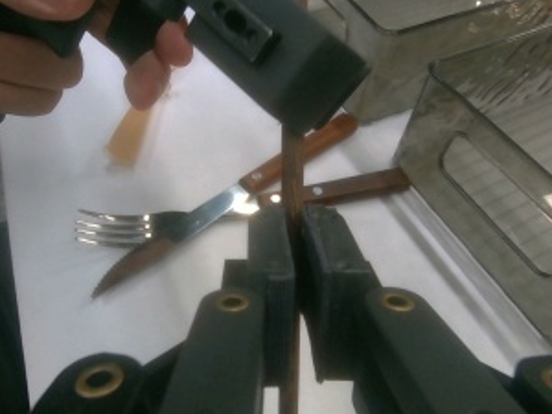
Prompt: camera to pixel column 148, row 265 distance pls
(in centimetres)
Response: 22.5 cm

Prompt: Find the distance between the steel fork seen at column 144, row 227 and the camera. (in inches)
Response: 9.3 in

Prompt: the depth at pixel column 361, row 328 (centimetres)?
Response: 7.0 cm

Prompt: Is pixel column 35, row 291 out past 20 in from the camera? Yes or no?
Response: No

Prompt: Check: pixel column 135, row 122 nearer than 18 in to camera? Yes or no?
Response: Yes

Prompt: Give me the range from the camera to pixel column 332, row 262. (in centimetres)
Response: 7.5 cm

